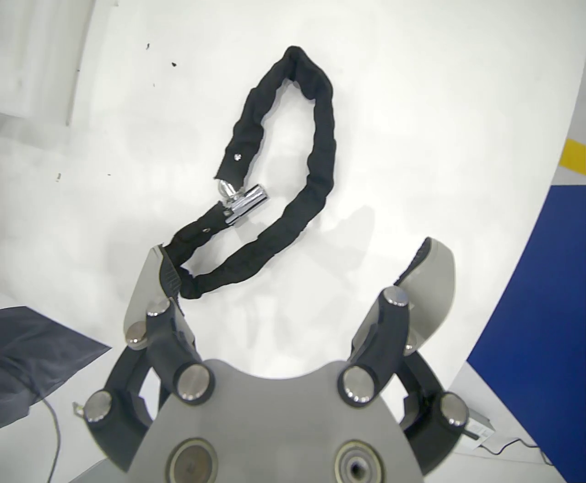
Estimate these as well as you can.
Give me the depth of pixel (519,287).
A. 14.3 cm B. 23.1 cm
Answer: B.
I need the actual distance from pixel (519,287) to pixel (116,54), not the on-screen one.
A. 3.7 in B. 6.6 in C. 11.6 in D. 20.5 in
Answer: D.
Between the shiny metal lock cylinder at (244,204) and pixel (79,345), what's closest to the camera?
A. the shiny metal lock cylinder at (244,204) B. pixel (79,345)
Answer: A.
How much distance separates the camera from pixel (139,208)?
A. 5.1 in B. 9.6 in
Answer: B.
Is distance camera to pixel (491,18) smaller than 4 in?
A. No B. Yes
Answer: A.
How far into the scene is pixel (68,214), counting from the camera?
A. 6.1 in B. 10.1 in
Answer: B.
